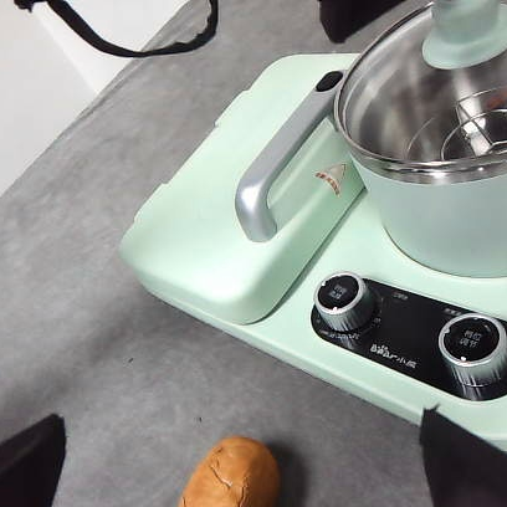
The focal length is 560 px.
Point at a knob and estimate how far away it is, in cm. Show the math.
Pixel: (474, 341)
Endpoints: (461, 316), (491, 382)
Size in pixels = sqrt((491 - 461)^2 + (382 - 316)^2) = 72 px
Physical size: about 3.6 cm
Distance from the camera = focal length * physical size / size in pixels = 560 * 3.6 / 72 = 28.0 cm
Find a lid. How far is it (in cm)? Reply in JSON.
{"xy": [421, 123], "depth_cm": 33.6}
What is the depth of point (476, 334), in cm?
28.8
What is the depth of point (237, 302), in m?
0.374
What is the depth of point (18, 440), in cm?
10.7
